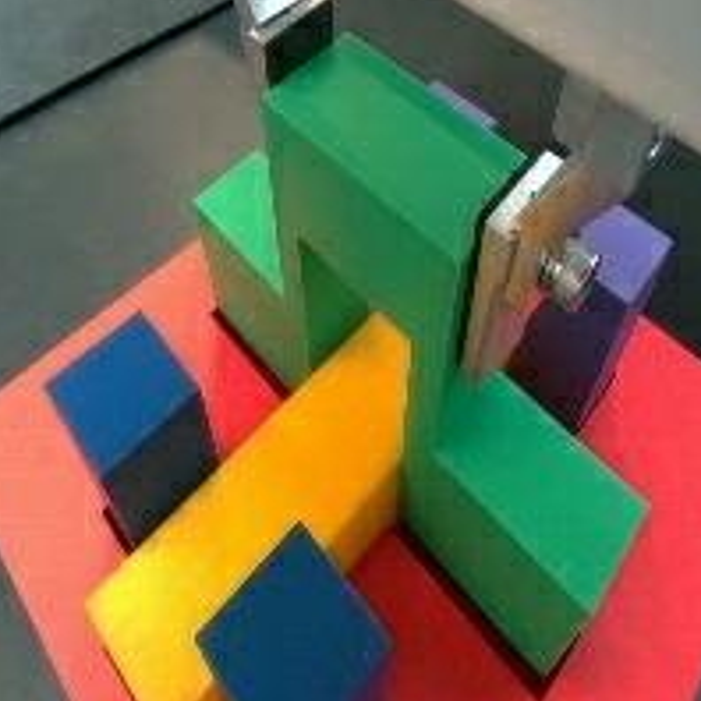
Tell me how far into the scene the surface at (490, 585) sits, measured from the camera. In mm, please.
158 millimetres
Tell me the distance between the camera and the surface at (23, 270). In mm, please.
320 millimetres
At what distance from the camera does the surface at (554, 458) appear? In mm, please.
145 millimetres
